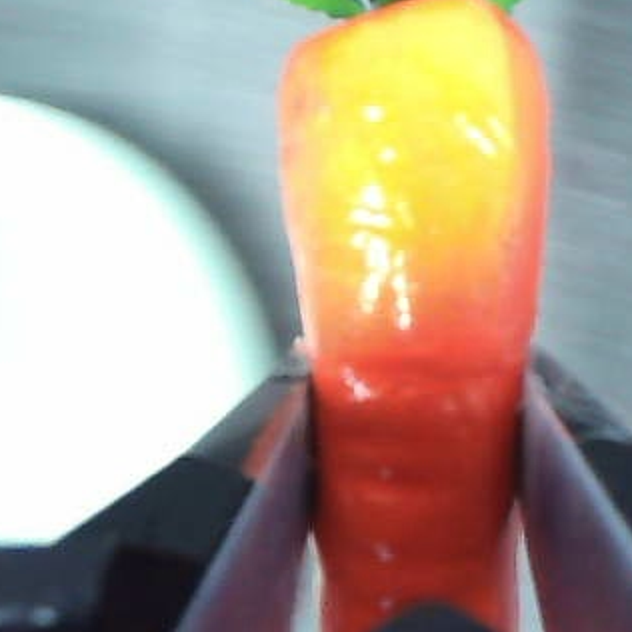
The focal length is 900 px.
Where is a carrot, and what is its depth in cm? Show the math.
Pixel: (413, 133)
Endpoints: (307, 340), (530, 331)
Span in pixels = sqrt((530 - 307)^2 + (340 - 331)^2) = 223 px
True span: about 2.9 cm
Distance = focal length * true span / span in pixels = 900 * 2.9 / 223 = 11.7 cm
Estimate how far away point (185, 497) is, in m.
0.10
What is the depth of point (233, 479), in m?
0.10
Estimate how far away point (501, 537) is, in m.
0.12
